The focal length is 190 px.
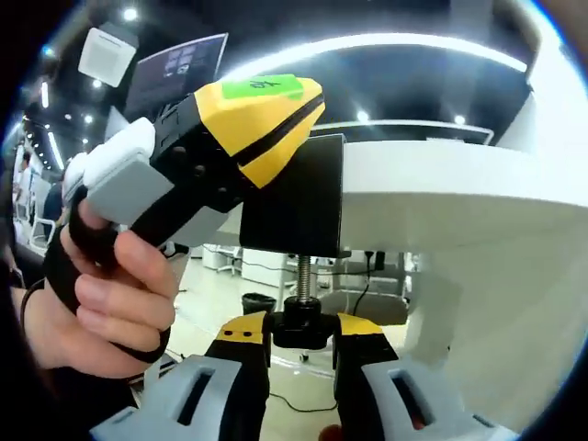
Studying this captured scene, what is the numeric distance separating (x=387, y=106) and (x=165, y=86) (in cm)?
301.9

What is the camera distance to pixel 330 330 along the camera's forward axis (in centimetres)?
9.4

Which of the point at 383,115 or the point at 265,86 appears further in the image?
the point at 383,115

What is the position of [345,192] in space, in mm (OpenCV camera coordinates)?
(18, -12, 78)

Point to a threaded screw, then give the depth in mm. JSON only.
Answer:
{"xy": [301, 275], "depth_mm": 104}

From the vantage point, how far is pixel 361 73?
2.011 m

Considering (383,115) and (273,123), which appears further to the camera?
(383,115)

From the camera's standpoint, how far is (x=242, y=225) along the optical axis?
92 millimetres

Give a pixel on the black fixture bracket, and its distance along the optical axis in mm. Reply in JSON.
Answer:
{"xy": [294, 207], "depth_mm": 82}

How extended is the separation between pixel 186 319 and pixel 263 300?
0.717 m

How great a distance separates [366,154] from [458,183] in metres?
0.042

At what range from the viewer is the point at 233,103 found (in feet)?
0.156

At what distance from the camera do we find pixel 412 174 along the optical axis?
67mm

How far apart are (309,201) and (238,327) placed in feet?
0.231

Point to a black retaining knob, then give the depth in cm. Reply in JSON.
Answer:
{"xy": [301, 326], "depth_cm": 9.4}

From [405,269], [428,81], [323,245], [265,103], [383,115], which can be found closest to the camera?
[265,103]

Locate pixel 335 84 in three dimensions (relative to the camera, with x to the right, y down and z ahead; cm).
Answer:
(48.2, -199.3, 228.5)

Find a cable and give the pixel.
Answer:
[302, 411]

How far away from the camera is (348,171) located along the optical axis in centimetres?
7.8

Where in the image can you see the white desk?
(459, 212)

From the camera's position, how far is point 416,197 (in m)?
0.071

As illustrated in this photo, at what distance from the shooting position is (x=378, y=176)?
0.237 feet
